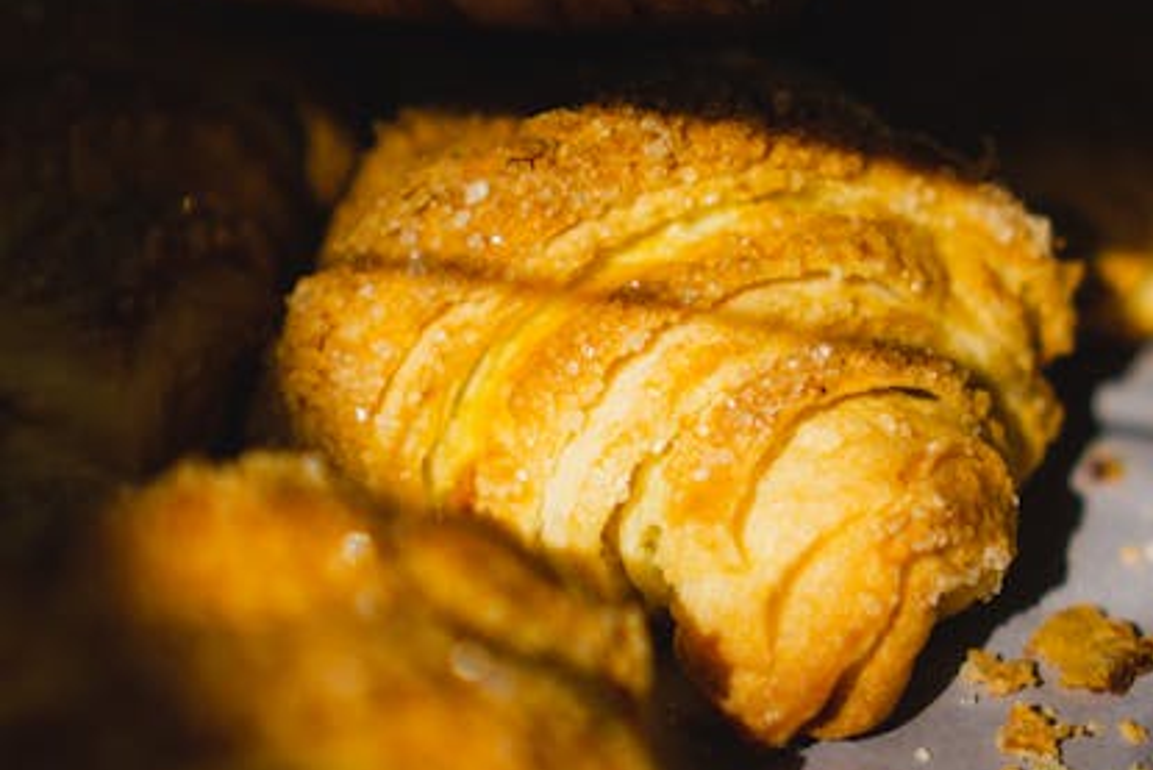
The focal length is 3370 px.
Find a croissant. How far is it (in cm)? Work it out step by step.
Location: (695, 371)
Edges: (329, 237), (1018, 482)
Size in pixels = √((1018 - 329)² + (482 - 237)²) = 731 px
Actual size ≈ 10.0 cm
Distance from the camera = focal length · actual size / size in pixels = 3370 · 10.0 / 731 = 46.1 cm
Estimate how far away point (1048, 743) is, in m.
0.462
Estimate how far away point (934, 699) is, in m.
0.473
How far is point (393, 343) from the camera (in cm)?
46.3
